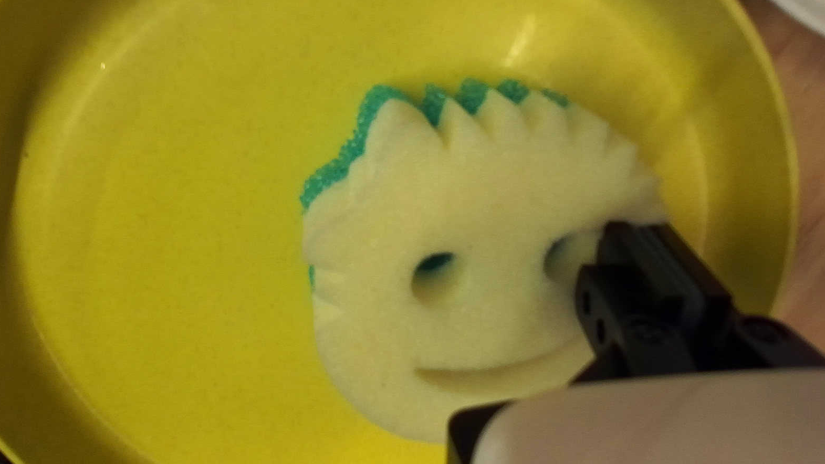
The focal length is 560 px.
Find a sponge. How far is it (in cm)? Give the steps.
Location: (465, 211)
Edge pixels: (369, 419), (543, 92)
Size in pixels = sqrt((543 - 369)^2 + (419 - 92)^2) = 370 px
True size ≈ 10.0 cm
Distance = focal length * true size / size in pixels = 560 * 10.0 / 370 = 15.1 cm
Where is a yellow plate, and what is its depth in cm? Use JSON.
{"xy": [150, 262], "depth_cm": 17.1}
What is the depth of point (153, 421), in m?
0.200
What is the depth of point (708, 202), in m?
0.181
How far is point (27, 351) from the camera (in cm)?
17.6
